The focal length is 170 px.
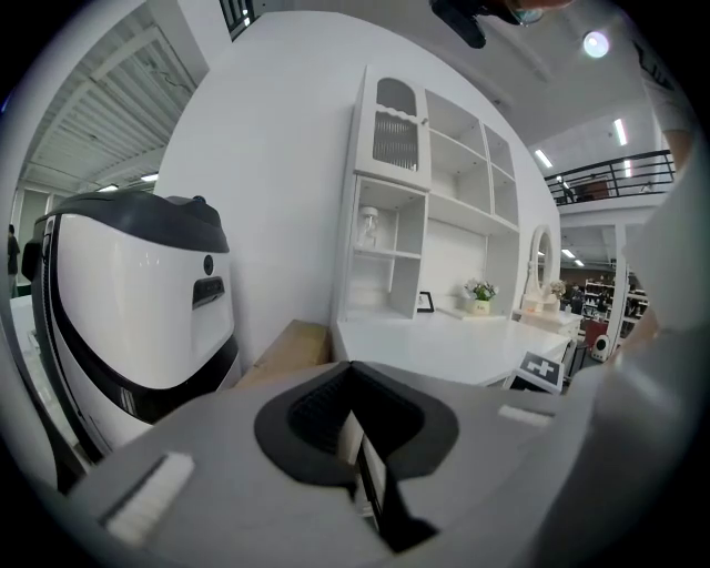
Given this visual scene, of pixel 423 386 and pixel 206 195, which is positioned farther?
pixel 206 195

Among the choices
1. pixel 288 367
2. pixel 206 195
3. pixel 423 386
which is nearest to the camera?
pixel 423 386

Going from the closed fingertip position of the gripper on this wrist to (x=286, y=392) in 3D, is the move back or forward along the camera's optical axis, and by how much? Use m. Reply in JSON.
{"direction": "back", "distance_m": 0.041}

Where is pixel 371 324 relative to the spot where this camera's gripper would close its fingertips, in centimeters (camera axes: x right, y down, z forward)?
(5.6, 9.1, 44.0)

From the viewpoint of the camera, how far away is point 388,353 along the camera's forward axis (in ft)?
1.189

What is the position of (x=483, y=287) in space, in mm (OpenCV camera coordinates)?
(695, 33, 754)

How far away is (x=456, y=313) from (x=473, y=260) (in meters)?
0.417

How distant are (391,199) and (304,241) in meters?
0.417

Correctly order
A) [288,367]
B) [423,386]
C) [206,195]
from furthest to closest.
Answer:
[206,195] > [288,367] > [423,386]

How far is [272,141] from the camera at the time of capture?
0.635 metres

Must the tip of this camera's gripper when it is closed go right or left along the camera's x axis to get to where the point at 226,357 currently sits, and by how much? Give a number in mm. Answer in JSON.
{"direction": "left", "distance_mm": 420}

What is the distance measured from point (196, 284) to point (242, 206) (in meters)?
0.519

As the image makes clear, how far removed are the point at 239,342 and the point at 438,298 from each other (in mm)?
1095

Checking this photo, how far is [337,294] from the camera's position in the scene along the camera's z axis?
59.7 centimetres

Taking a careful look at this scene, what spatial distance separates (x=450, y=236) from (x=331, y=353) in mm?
892

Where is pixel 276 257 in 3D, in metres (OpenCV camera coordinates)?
(-0.339, -0.108, 0.713)

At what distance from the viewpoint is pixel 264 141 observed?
0.628 m

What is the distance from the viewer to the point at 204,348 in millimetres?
329

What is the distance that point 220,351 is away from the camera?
0.413 metres

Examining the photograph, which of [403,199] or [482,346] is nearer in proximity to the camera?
[482,346]

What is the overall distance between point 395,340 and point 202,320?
520 millimetres

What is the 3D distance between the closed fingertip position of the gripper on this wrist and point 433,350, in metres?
0.365

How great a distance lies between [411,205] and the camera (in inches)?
25.82

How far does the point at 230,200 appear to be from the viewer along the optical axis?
64.1 cm

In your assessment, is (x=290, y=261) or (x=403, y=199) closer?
(x=403, y=199)

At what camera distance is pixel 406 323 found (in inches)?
23.29

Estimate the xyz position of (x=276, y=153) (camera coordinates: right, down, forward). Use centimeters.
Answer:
(-36.2, -61.9, 64.9)
